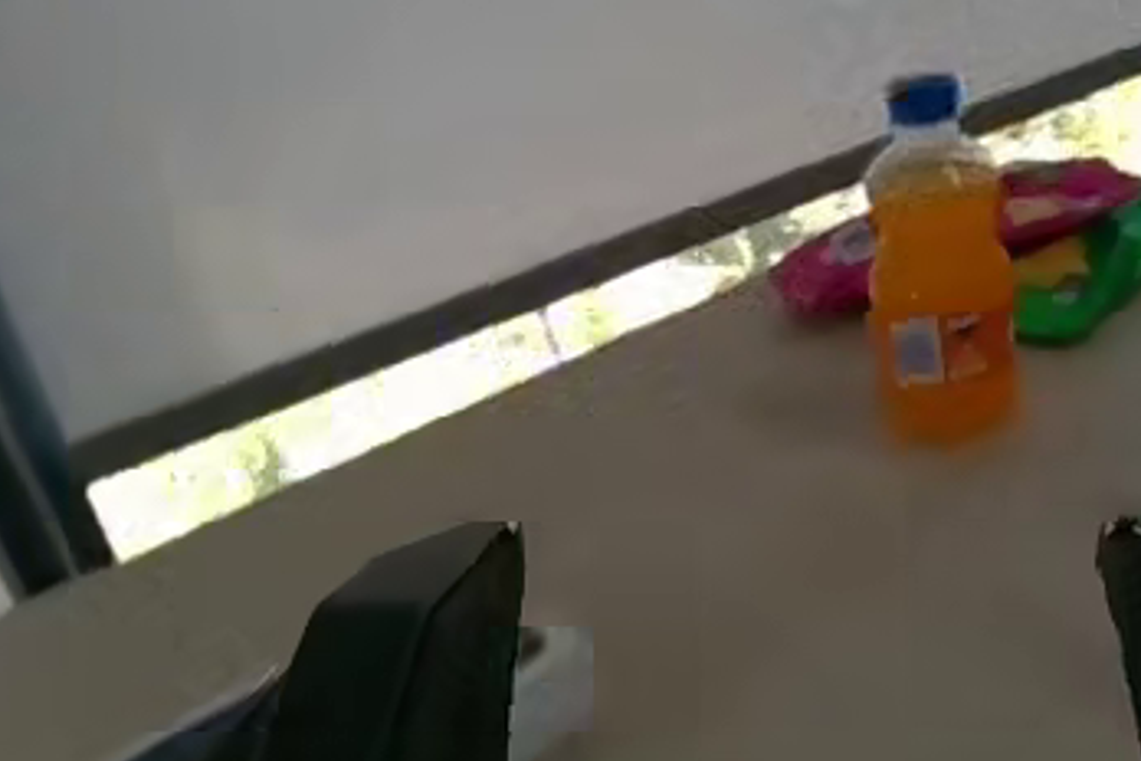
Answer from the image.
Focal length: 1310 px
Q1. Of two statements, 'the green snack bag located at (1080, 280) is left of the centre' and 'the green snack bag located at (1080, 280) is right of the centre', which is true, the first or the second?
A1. the second

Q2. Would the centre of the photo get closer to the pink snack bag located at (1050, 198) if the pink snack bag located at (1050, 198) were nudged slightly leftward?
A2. yes

